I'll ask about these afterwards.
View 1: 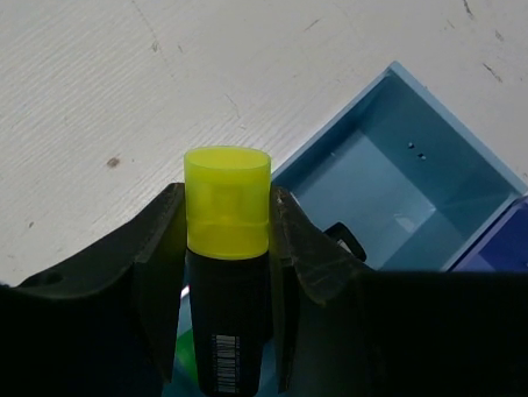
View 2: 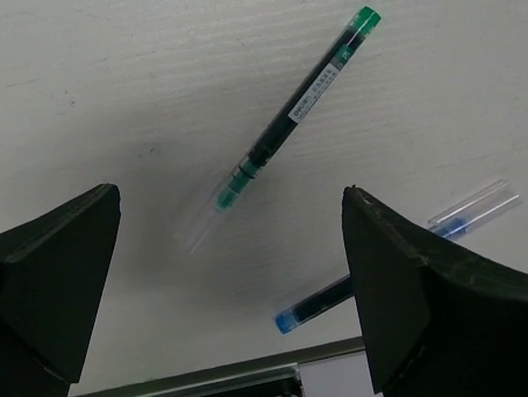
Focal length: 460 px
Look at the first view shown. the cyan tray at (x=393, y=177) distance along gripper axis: 65 mm
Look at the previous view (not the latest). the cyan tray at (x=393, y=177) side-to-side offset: right by 87 mm
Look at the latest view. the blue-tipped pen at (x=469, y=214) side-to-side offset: right by 122 mm
